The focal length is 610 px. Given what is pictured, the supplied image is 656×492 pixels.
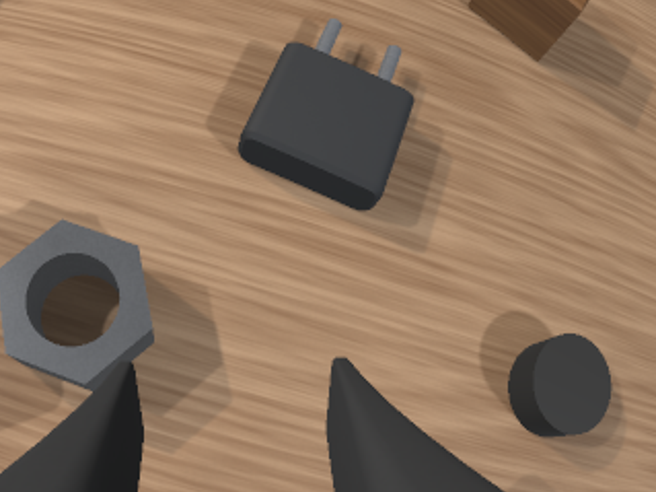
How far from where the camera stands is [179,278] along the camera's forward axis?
14.5 cm

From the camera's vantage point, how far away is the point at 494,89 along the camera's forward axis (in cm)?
19.0

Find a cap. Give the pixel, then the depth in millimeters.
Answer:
[560,385], 147 millimeters

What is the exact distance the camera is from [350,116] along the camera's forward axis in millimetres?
154

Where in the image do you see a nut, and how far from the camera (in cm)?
[46, 274], 12.6 cm

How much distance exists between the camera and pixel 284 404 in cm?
14.1

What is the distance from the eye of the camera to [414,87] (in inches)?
7.16

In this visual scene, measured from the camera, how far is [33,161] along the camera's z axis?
14.5 centimetres

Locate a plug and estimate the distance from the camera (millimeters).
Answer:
[330, 122], 152 millimeters

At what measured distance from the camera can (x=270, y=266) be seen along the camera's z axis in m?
0.152

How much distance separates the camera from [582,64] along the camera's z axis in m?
0.207

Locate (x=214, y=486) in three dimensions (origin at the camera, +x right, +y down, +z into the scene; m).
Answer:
(-0.025, 0.055, 0.131)
